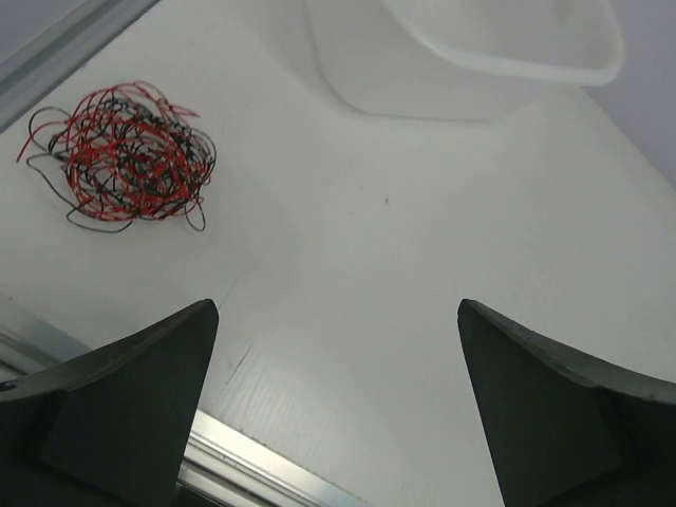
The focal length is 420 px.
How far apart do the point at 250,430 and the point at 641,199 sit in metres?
0.69

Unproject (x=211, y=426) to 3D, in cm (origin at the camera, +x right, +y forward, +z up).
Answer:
(-10.0, 34.5, -13.9)

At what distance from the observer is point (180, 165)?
34.9 centimetres

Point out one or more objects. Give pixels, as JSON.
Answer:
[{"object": "cables", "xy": [128, 157]}]

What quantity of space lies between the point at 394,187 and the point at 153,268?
0.27 metres

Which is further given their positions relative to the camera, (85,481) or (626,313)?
(626,313)

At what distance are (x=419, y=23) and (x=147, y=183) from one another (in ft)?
0.83

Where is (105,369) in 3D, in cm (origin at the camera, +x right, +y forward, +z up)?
(-4.6, 8.3, -2.2)

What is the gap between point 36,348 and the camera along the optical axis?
313 mm

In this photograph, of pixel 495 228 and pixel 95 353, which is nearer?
pixel 95 353

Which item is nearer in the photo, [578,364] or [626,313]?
[578,364]

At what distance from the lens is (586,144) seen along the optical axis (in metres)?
0.61

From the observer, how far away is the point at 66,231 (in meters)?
0.33

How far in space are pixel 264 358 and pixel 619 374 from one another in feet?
1.07

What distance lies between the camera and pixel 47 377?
0.08m

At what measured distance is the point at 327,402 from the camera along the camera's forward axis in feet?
1.27

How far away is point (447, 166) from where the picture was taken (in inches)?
19.53

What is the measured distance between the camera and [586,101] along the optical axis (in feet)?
2.08
